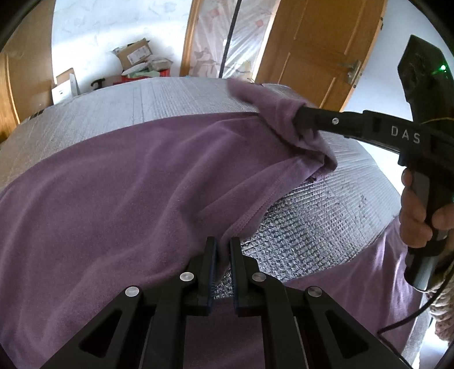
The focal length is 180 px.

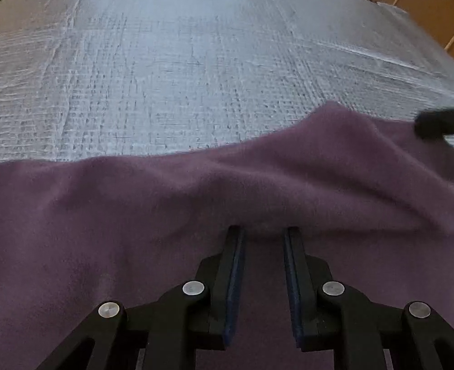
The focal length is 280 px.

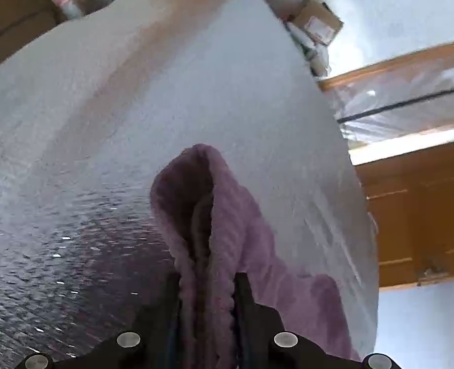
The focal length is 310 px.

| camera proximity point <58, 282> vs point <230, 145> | point <58, 282> |
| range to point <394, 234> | 1.521 meters |
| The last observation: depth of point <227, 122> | 0.276 meters |
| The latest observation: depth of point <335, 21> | 1.167 meters |
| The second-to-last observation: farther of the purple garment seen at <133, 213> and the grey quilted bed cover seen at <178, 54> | the grey quilted bed cover |
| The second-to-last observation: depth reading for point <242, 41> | 0.223 meters |
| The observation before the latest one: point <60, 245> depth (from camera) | 0.099 meters |
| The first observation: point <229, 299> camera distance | 0.099 meters |
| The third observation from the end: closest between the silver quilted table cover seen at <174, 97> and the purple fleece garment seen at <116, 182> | the purple fleece garment |
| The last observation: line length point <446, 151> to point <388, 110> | 0.513 meters |
